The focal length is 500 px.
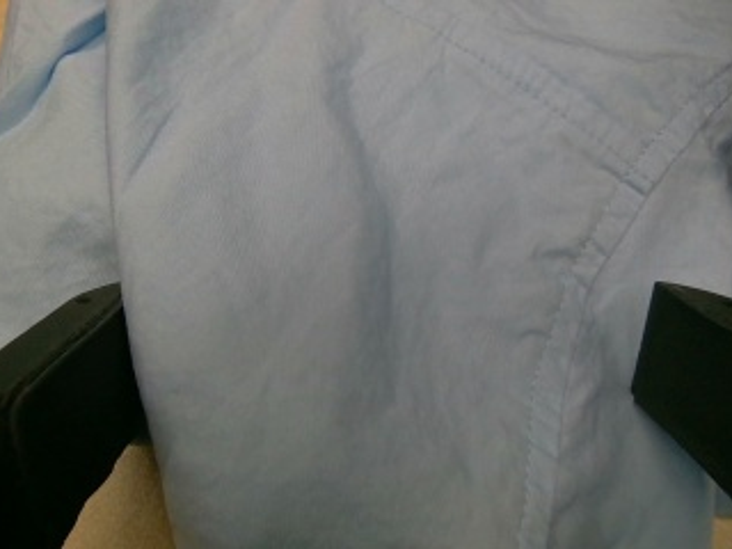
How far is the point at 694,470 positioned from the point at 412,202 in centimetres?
6.6

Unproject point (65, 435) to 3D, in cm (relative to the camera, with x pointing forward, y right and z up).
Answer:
(6.3, -3.9, -2.1)

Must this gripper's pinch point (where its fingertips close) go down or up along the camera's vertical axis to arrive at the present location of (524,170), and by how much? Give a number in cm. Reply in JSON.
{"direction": "up", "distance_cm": 2.9}

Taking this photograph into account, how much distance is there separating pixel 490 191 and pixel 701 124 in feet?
0.163

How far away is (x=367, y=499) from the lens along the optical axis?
0.258ft

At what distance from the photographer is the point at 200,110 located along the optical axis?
0.098 meters

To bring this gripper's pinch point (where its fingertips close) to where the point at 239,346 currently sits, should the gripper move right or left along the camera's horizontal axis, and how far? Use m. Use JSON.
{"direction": "left", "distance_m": 0.027}

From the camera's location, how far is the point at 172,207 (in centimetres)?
8.7

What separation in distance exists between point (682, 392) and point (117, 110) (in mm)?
111

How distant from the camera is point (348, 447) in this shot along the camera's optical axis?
0.081 metres

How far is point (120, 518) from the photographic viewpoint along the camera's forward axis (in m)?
0.086

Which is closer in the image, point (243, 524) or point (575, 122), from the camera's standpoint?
point (243, 524)

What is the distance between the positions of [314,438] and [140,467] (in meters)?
0.034

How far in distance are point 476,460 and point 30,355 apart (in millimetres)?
67

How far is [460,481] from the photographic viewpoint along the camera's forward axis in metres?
0.080

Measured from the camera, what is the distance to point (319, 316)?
0.086 meters

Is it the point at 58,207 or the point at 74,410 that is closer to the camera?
the point at 74,410

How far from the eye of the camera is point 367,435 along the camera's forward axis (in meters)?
0.082

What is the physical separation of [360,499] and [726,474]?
0.053 metres

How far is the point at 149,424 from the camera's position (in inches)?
3.14

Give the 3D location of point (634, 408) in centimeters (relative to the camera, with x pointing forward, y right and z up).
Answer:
(8.5, 4.6, -2.3)

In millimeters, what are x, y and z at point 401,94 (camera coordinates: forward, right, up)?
(108, 8, 39)

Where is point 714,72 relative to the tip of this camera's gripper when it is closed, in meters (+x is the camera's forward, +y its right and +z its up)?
(0.001, 0.073, 0.053)

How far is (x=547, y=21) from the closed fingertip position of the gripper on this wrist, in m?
0.082

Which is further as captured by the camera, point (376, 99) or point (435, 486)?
point (376, 99)
